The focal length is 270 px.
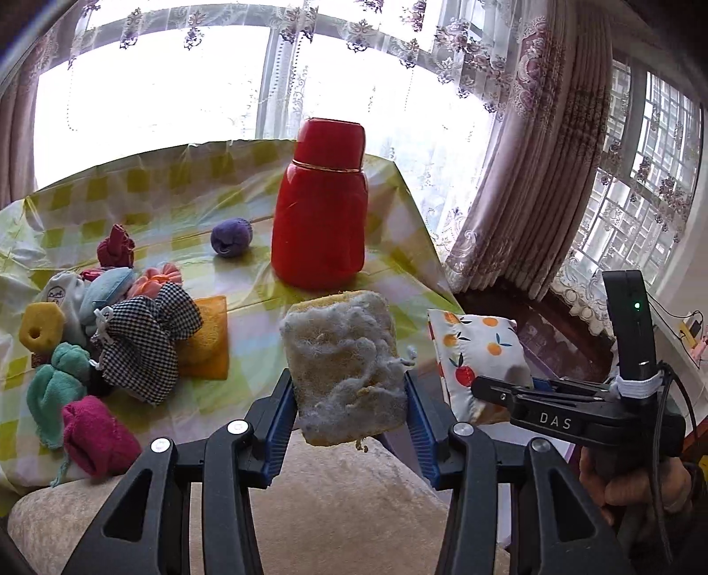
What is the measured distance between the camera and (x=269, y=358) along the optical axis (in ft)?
0.917

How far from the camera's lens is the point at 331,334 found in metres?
0.114

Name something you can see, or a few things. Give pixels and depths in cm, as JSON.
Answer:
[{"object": "fuzzy yellow sponge", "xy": [345, 367], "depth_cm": 10.9}]

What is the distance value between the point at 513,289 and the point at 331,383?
1.995 meters

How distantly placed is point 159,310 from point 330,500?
21.9cm

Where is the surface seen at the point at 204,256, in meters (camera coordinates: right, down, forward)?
(-0.242, -0.081, 0.407)

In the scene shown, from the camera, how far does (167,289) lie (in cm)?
22.4

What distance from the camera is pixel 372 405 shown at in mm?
102

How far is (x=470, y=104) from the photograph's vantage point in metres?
0.862

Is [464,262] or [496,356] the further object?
[464,262]

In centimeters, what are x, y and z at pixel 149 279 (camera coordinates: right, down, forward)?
(-24.4, -3.1, 26.9)

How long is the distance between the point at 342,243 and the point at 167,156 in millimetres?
503

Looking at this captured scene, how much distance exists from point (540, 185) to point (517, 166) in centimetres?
38.7

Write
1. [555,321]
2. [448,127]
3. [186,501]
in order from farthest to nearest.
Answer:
[555,321], [448,127], [186,501]

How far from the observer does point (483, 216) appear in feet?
3.674

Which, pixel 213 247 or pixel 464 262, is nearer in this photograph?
pixel 213 247

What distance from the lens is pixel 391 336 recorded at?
117 mm

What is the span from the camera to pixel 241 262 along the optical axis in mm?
409
